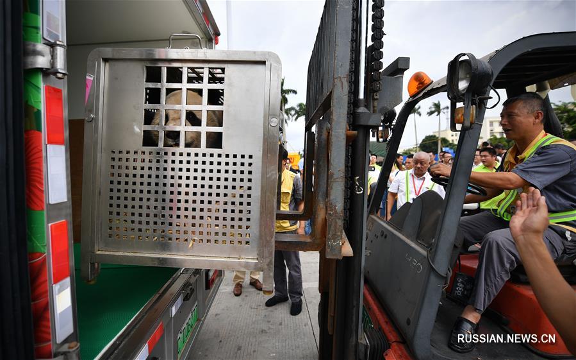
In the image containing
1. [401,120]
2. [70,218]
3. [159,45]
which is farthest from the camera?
[159,45]

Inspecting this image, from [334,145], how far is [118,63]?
114 cm

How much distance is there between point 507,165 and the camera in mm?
2420

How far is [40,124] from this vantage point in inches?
37.3

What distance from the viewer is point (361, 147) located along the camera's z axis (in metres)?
1.78

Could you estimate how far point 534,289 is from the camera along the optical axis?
1.31 metres

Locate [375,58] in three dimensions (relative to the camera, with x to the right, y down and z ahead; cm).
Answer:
(51, -70, 179)

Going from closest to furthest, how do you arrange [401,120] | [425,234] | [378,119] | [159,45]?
1. [378,119]
2. [425,234]
3. [401,120]
4. [159,45]

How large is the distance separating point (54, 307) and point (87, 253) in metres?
0.57

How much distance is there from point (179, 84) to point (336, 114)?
0.76 m

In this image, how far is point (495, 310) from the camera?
2.02m

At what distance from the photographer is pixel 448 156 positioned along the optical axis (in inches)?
269

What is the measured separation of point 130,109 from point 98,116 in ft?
0.52

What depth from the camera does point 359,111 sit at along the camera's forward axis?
176 cm

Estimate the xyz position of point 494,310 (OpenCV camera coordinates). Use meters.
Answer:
(1.35, 0.85, 2.02)

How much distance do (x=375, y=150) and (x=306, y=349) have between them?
250 inches

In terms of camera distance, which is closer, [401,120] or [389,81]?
[389,81]

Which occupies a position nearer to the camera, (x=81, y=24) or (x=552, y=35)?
(x=552, y=35)

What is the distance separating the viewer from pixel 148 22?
9.80 ft

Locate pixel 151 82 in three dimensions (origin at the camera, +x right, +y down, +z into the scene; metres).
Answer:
(-0.71, -0.50, 1.60)

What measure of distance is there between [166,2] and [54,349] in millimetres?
2607

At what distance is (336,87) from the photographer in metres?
1.48

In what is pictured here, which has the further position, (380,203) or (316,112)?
(380,203)
